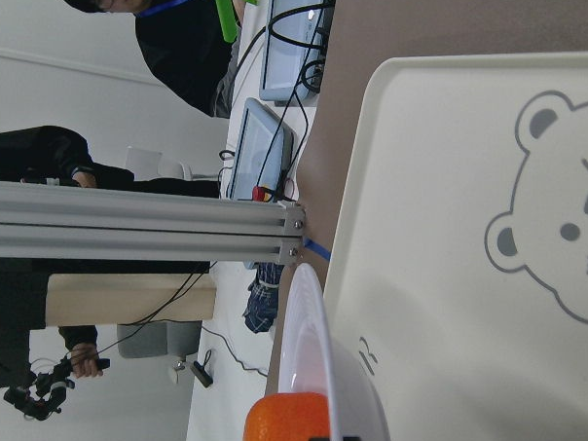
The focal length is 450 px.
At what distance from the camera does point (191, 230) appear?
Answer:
About 46.0 cm from the camera.
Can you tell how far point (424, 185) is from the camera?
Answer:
It's roughly 33.3 cm from the lens.
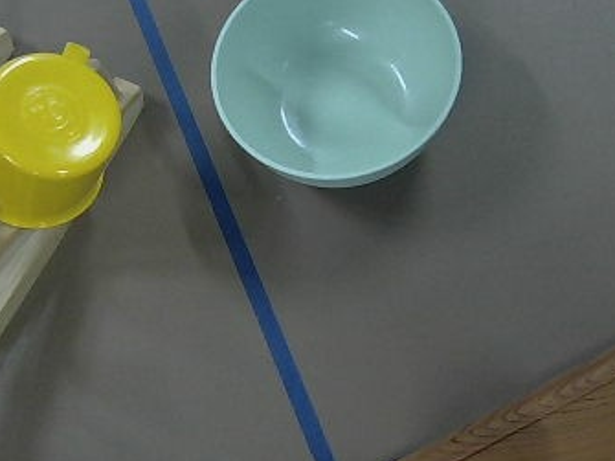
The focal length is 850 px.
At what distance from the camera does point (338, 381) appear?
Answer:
About 45.7 cm from the camera.
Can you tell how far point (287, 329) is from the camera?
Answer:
It's roughly 47.0 cm from the lens.
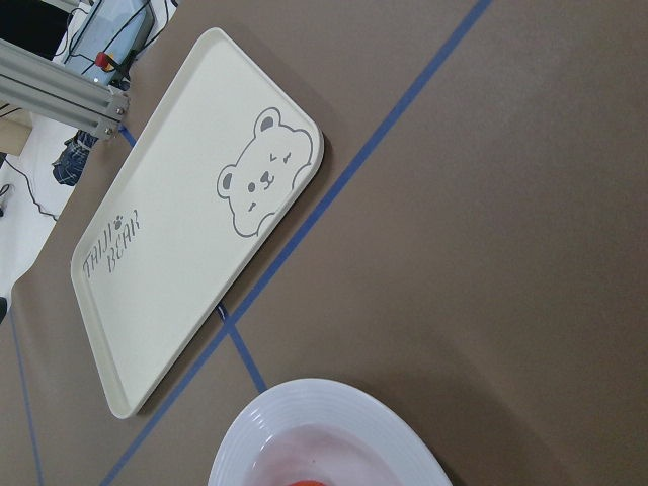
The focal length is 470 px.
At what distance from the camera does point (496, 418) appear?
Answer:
About 27.3 cm from the camera.
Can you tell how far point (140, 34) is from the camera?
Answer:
It's roughly 85.8 cm from the lens.
